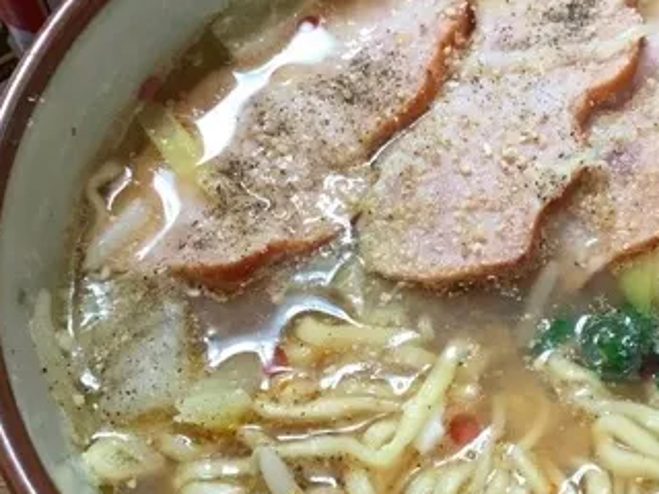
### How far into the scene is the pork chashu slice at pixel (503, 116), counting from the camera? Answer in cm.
roughly 35.4 cm

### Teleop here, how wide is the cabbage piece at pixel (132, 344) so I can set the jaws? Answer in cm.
roughly 2.4 cm

